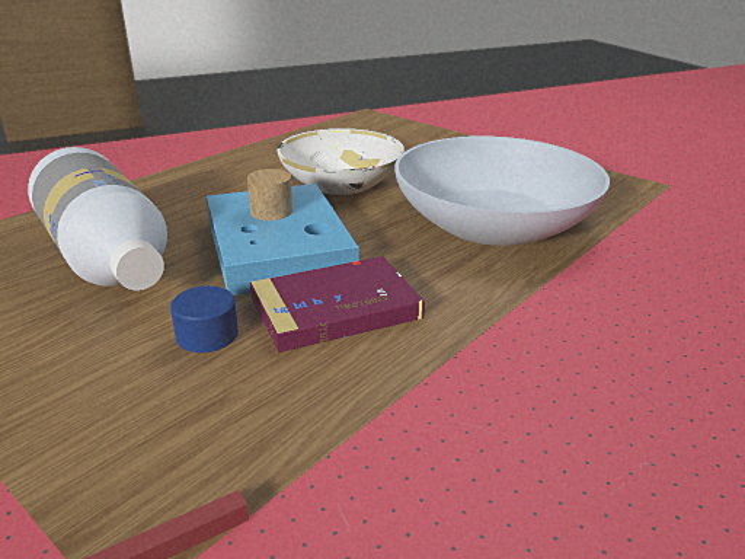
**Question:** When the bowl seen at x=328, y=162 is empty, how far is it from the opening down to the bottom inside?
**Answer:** 1.3 inches

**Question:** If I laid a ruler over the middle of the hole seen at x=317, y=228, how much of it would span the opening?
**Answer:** 0.8 inches

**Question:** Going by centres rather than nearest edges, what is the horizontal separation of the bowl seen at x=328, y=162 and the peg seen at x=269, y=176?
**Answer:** 5.2 inches

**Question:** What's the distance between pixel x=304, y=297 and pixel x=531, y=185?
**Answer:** 10.9 inches

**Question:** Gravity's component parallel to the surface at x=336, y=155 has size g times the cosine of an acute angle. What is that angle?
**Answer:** 46 degrees

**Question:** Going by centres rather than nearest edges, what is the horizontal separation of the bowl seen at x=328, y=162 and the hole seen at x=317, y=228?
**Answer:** 6.0 inches

